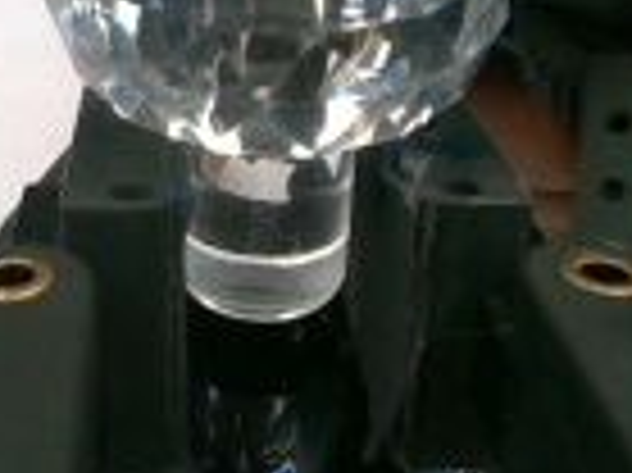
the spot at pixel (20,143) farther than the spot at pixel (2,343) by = 0.228 m
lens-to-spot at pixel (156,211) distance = 0.083 m
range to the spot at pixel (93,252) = 0.083 m
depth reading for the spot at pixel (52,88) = 0.315 m
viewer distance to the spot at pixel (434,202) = 0.089 m
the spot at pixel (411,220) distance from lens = 0.090 m
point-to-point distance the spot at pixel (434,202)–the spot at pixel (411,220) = 0.003 m
